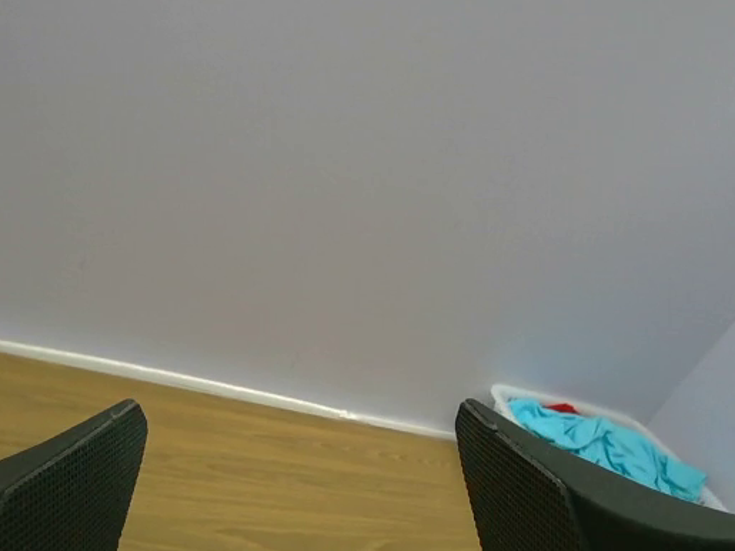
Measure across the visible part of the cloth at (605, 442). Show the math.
Physical size ~ 32.7 cm
Endpoints: (510, 401), (702, 485)
Apparent size = sqrt((702 - 510)**2 + (485 - 401)**2) = 210 px
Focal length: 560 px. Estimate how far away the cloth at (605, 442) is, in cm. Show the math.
Distance from the camera = focal length * physical size / apparent size = 560 * 32.7 / 210 = 87.2 cm
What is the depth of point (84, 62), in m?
0.56
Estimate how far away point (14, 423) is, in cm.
60.0
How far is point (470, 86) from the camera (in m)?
0.64
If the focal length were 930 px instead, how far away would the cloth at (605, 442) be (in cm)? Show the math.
Distance from the camera = focal length * physical size / apparent size = 930 * 32.7 / 210 = 144.8 cm
